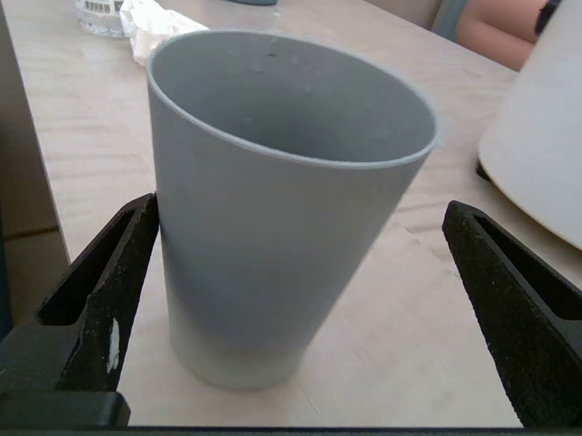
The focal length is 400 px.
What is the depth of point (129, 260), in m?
0.104
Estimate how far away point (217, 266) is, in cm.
10.9
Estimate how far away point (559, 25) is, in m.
0.252
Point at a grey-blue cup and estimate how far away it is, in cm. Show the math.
Position in the image: (294, 131)
Edges: (287, 37), (312, 338)
Apparent span = √((312 − 287)² + (338 − 37)²) = 302 px
Physical span ≈ 10.6 cm
Depth = focal length × physical span ÷ apparent span = 400 × 10.6 ÷ 302 = 14.0 cm
